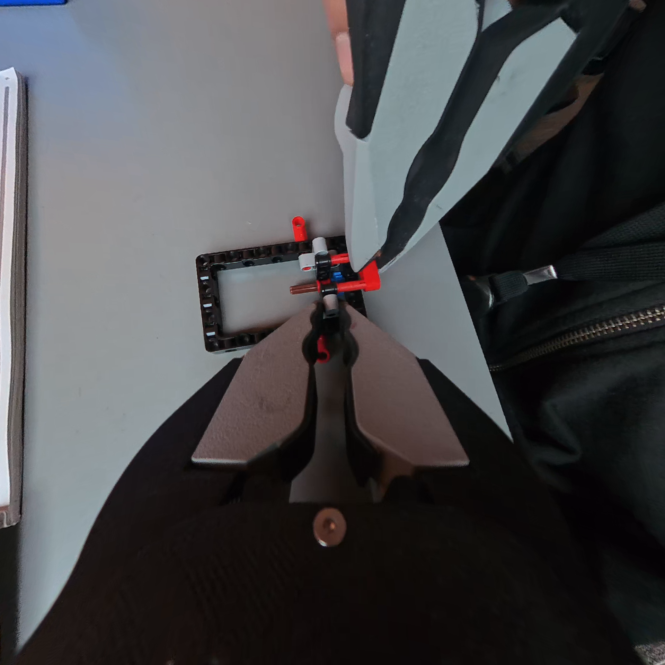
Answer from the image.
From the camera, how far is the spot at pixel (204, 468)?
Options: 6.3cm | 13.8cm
6.3cm
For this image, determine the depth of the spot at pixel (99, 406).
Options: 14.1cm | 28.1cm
14.1cm
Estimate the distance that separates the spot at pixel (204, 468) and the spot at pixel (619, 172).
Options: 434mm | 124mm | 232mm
232mm
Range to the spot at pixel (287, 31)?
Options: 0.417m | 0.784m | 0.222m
0.222m
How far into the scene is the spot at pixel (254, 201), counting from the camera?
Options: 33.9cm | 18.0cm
18.0cm
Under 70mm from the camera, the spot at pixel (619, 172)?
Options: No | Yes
No
